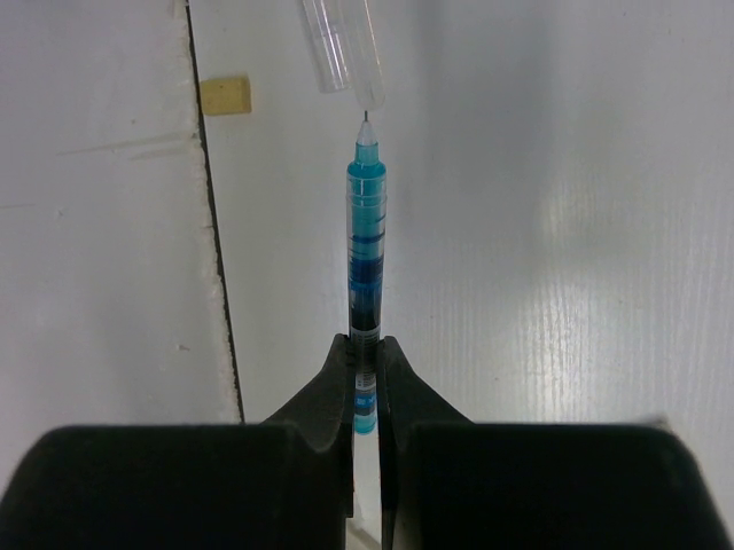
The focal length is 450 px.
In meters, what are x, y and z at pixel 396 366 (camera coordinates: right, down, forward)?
(0.006, 0.022, 0.114)

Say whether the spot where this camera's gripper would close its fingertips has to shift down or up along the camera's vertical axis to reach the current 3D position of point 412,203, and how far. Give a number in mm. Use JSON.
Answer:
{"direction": "up", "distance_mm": 70}

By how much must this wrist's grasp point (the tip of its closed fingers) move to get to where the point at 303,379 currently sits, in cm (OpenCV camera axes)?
(-5.0, 5.3, 19.0)

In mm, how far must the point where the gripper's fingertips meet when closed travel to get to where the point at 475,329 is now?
156

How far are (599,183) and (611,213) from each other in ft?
0.060

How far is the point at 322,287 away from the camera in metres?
0.317

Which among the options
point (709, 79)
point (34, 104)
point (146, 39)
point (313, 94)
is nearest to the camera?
point (709, 79)

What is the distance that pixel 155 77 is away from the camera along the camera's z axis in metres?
0.321

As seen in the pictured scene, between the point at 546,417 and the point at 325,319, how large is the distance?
161 millimetres

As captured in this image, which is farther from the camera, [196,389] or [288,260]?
[196,389]

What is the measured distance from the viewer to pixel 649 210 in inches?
9.64

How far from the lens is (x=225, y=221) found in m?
0.331

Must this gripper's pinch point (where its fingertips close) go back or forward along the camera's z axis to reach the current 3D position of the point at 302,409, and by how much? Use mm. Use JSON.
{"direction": "back", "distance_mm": 62}

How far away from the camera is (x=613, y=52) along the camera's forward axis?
9.26 inches

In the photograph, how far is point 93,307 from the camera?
1.267ft

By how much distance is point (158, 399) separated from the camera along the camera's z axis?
1.259 feet

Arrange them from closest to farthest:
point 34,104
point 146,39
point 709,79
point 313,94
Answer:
1. point 709,79
2. point 313,94
3. point 146,39
4. point 34,104

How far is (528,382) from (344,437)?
239mm

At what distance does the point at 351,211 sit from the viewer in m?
0.105

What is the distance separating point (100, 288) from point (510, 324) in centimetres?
33.2

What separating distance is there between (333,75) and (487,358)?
0.206 meters

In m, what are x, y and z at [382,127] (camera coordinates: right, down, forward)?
(0.006, -0.094, 0.281)

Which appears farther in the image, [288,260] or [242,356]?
[242,356]

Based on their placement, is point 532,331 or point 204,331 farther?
point 204,331

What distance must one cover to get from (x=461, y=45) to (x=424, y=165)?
0.070 m

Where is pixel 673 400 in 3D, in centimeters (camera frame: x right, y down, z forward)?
(17.6, 7.2, 26.1)

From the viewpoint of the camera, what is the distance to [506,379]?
0.950 feet
